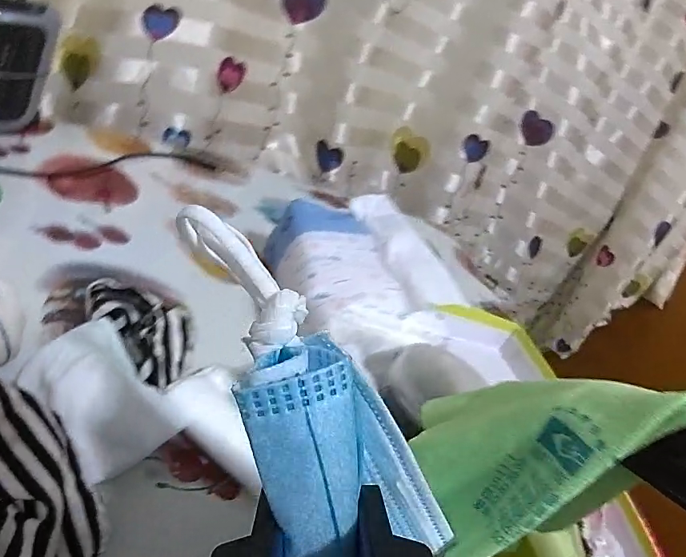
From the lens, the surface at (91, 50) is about 0.504 m away.
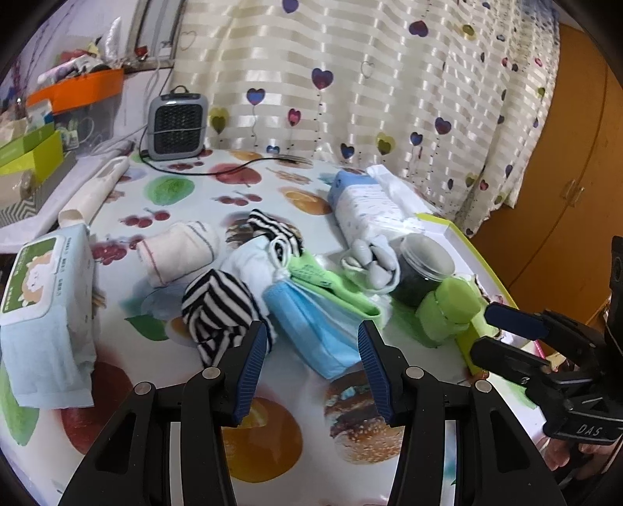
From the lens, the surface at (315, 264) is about 0.205 m away.
